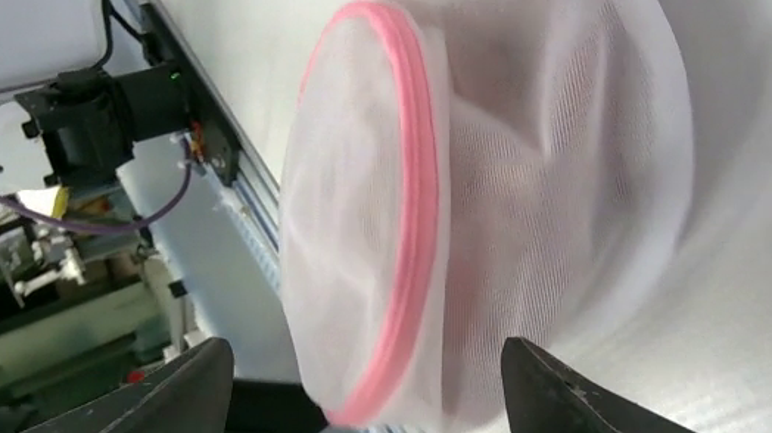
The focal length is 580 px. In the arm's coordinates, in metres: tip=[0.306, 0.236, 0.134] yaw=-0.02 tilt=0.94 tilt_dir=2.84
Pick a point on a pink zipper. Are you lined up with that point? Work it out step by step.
Pink zipper: at (382, 379)
Going straight down, the gripper lands at: (407, 326)
Error right in the image ≈ -0.002 m
Error up in the image ≈ -0.018 m
Image right, in the arm's axes = (cos(yaw), sin(yaw)) = (cos(-0.02), sin(-0.02)) = (1.000, -0.020)
Image up, in the arm's axes = (-sin(yaw), cos(yaw)) = (0.020, 1.000)
Move = error right × image right + error up × image up = -0.002 × (1.000, -0.020) + (-0.018) × (0.020, 1.000) = (-0.002, -0.018) m
Target = tip + move = (0.306, 0.236) + (-0.002, -0.018) = (0.304, 0.218) m
Distance to move = √((-0.002)² + (-0.018)²) = 0.018 m
Lined up (within 0.02 m)? 0.018 < 0.02, so yes
